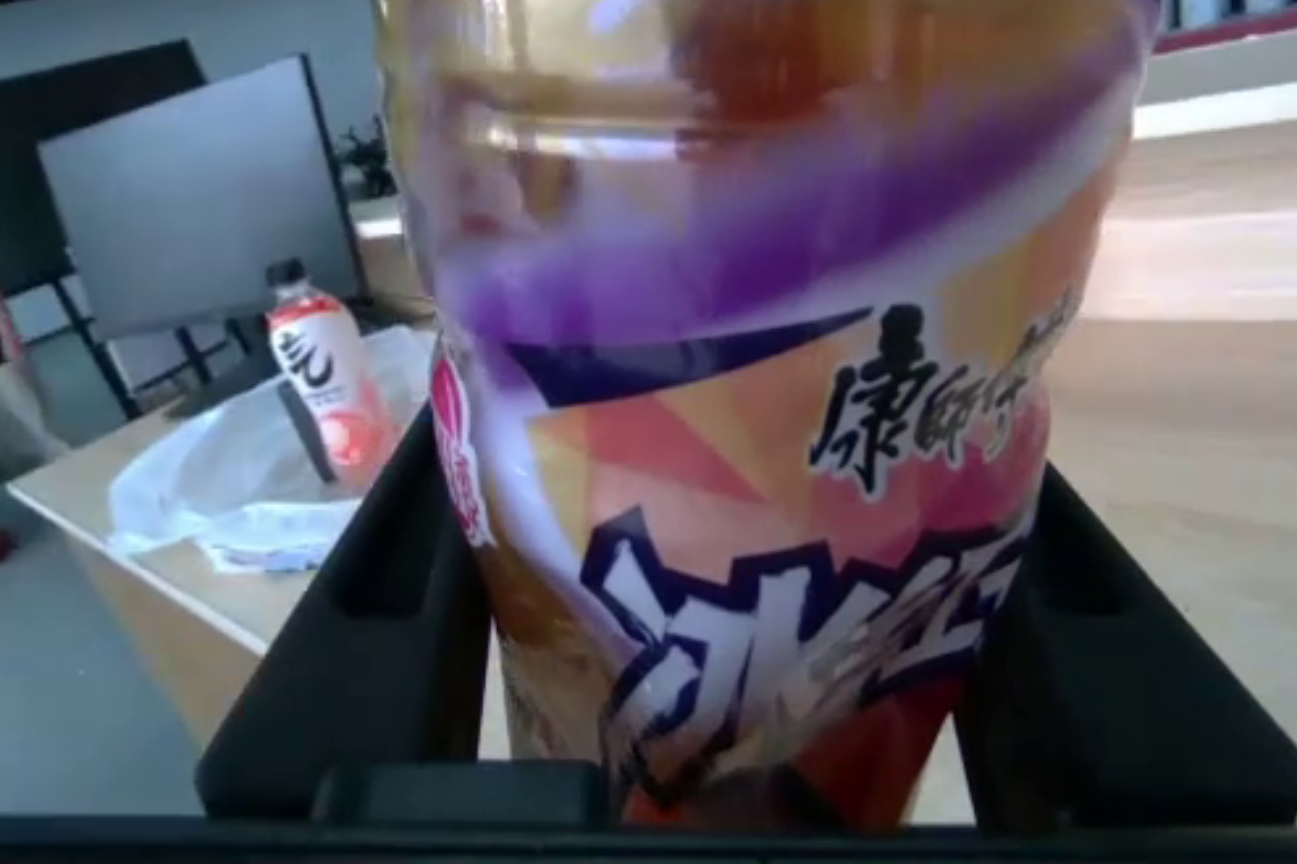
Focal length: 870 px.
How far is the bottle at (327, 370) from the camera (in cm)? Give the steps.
Actual size ≈ 6.0 cm
Opposite edges: (295, 387), (363, 353)
Size in pixels = √((363 − 295)² + (387 − 353)²) = 76 px
Distance = focal length × actual size / size in pixels = 870 × 6.0 / 76 = 68.7 cm
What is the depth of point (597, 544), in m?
0.07
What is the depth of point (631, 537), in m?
0.07
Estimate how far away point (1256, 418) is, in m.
0.48
